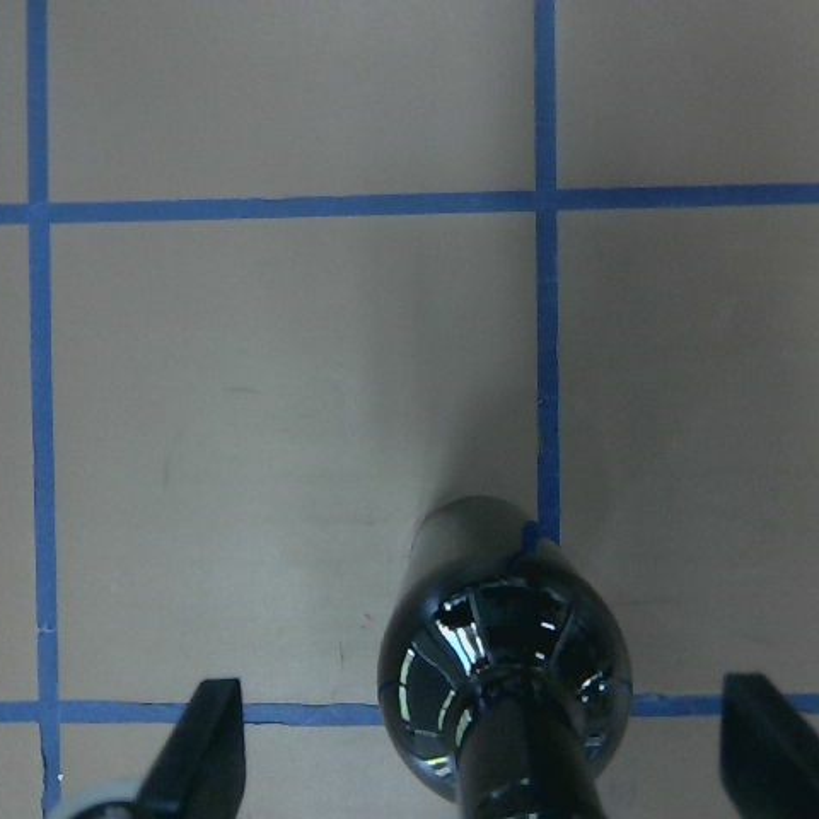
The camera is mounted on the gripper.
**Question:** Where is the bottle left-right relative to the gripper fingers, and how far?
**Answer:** 0.011 m right

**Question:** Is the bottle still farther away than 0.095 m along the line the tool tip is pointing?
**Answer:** no

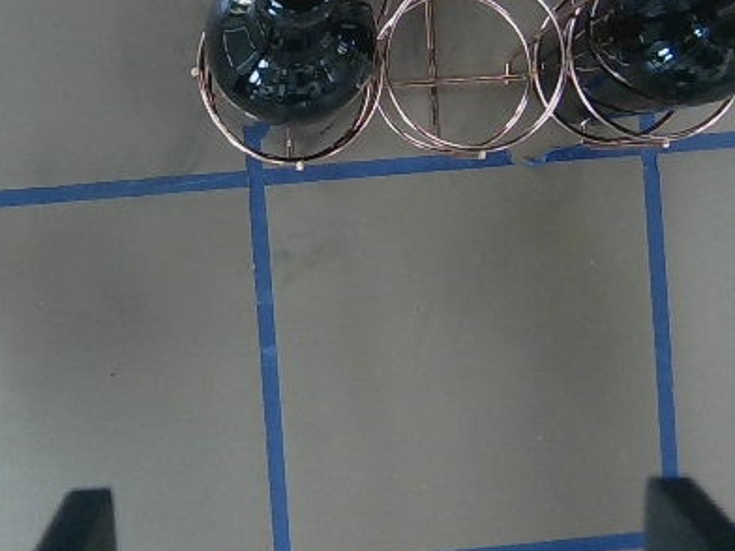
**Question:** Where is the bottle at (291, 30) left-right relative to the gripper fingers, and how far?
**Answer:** 0.019 m left

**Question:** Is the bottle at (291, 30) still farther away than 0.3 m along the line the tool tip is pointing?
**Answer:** no

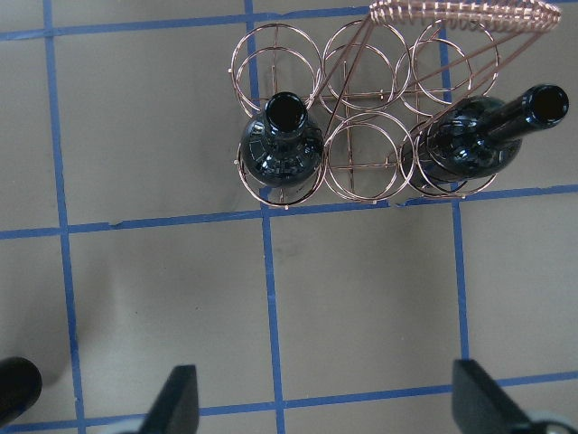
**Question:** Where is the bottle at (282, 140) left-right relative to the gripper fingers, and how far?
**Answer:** 0.018 m left

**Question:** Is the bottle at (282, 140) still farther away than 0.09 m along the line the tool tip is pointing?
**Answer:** yes

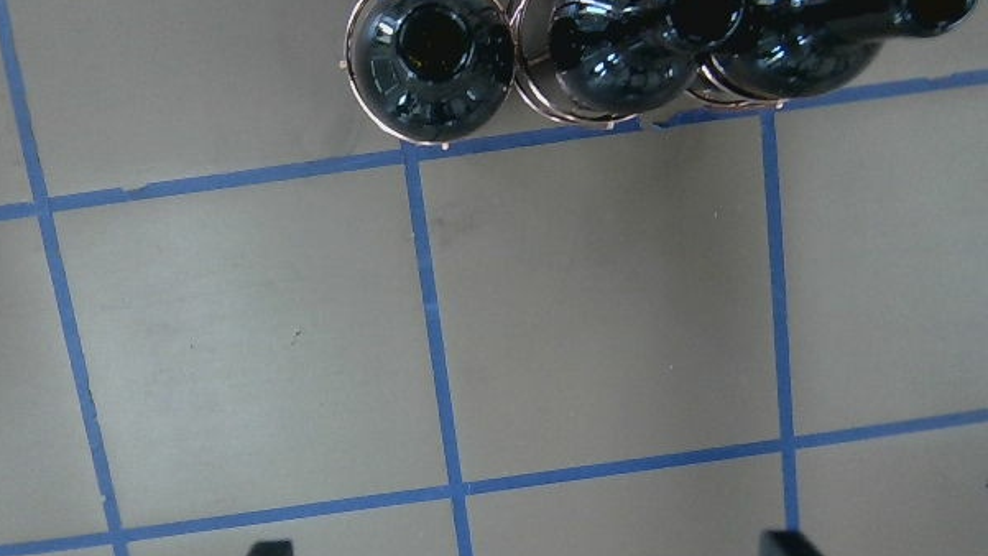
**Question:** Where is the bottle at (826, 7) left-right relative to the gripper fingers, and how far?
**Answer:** 0.128 m right

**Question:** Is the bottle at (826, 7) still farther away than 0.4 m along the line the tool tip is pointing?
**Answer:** no

